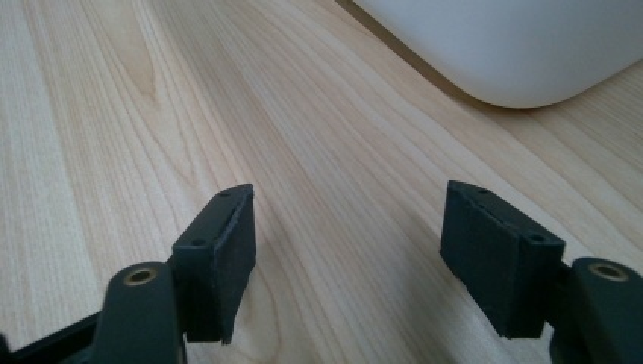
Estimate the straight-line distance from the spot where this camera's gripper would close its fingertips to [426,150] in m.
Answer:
0.039

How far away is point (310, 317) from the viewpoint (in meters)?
0.096

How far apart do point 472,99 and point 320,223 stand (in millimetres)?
86

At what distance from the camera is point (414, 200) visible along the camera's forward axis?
11.5 cm

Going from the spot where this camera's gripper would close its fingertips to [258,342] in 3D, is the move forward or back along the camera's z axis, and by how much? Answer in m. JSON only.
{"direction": "back", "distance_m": 0.019}

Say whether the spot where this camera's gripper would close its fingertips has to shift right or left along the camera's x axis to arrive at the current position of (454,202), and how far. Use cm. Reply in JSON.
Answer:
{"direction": "right", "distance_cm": 2.4}

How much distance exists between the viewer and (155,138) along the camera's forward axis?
0.430ft

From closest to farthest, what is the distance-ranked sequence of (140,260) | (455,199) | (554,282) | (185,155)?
1. (554,282)
2. (455,199)
3. (140,260)
4. (185,155)

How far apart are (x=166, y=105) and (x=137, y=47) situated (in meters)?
0.046

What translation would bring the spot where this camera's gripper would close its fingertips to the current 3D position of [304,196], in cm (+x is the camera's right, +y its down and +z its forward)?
(-1.5, -0.2, 0.4)

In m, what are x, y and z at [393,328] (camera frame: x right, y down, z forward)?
(0.021, 0.042, 0.094)

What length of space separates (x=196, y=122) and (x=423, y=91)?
97 mm

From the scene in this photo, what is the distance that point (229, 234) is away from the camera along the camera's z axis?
68mm

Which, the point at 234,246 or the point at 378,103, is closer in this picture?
the point at 234,246

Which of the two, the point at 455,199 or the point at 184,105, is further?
the point at 184,105

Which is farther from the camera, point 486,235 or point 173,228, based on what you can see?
point 173,228

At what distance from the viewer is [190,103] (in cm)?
14.0

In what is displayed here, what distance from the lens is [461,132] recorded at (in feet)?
0.427

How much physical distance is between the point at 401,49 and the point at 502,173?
76mm

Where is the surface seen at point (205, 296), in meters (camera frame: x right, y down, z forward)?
(-0.022, 0.022, 0.062)

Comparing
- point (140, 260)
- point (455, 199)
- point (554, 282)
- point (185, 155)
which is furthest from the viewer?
point (185, 155)

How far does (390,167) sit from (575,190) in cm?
6.6

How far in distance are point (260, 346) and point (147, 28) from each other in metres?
0.164

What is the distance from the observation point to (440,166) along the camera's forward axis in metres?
0.122

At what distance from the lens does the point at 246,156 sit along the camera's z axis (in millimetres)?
126

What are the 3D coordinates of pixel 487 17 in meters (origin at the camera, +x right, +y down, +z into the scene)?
(0.054, -0.054, 0.106)

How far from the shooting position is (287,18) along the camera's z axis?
17.0cm
